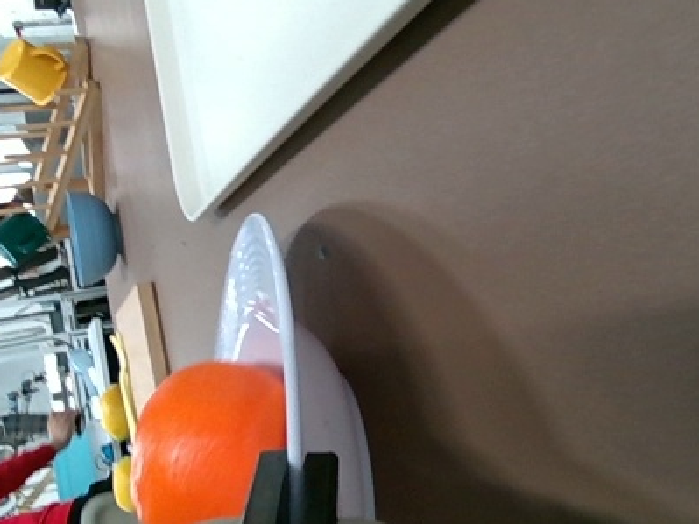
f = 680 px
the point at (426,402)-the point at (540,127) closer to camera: the point at (540,127)
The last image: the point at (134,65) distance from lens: 0.609 metres
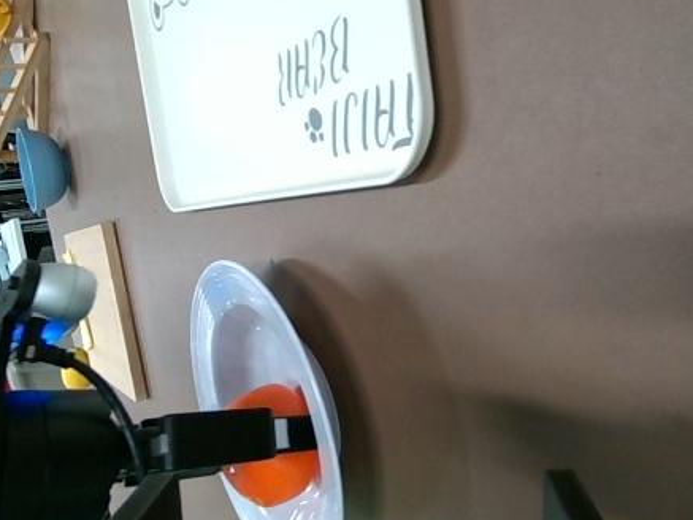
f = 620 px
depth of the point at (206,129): 0.477 metres
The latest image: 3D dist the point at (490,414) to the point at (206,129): 0.318 metres
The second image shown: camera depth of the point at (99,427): 0.316 metres
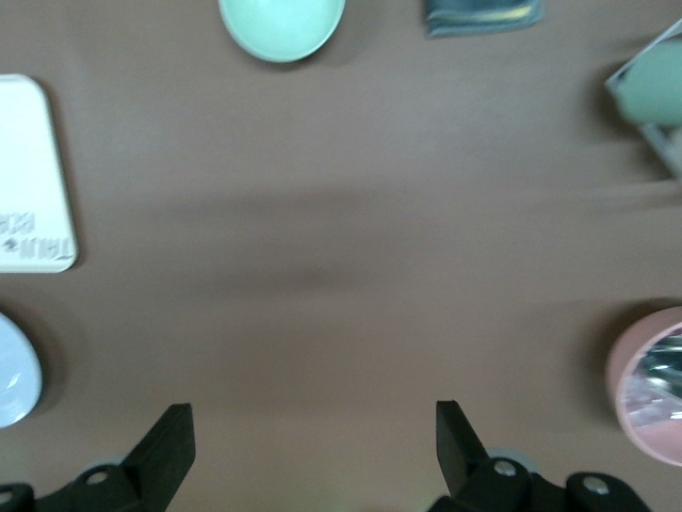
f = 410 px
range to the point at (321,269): 0.566 metres
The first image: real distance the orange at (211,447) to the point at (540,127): 0.133 metres
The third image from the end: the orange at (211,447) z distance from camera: 0.204 metres
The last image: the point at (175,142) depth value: 0.542 metres
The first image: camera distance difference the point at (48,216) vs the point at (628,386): 0.928 metres
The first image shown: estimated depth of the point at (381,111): 0.198 metres
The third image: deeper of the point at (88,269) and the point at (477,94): the point at (88,269)
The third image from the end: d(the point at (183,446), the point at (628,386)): 0.133 metres
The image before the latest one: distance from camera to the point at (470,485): 0.288 metres
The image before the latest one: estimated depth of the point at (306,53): 0.338 metres
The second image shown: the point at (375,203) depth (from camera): 0.314 metres
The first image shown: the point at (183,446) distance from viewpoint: 0.206 metres
